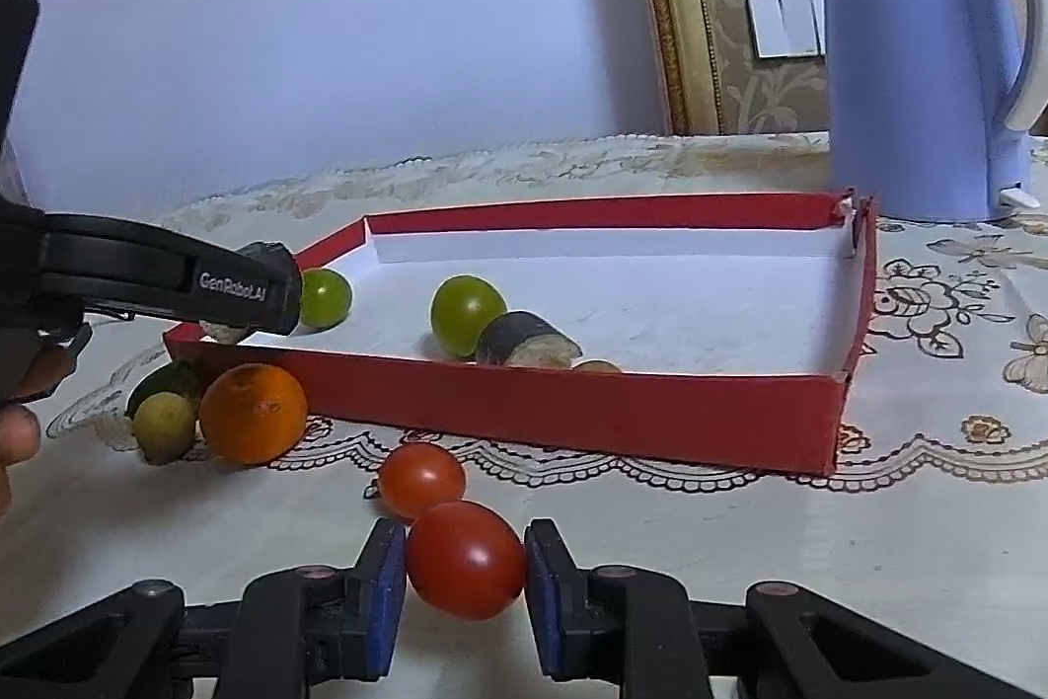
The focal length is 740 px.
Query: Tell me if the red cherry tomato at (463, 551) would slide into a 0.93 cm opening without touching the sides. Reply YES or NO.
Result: NO
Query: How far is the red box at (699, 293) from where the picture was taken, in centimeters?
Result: About 34.8 cm from the camera.
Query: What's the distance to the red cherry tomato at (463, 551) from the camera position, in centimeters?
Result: The camera is 13.1 cm from the red cherry tomato at (463, 551).
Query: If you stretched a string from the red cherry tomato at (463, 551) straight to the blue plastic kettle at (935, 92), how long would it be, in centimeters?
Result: Around 40.6 cm, point to point.
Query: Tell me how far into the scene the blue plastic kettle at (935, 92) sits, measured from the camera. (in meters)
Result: About 0.352 m from the camera.
